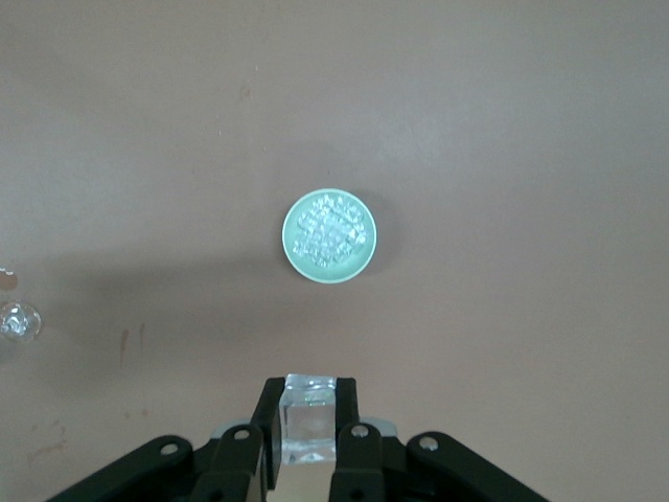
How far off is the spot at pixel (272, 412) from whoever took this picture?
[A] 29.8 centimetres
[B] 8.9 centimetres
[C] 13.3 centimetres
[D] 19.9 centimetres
[C]
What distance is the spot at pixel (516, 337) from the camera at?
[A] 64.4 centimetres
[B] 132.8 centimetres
[A]
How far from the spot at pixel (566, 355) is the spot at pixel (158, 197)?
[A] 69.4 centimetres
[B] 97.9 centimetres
[A]
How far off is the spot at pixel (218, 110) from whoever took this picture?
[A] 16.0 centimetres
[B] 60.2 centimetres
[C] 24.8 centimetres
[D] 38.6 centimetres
[B]
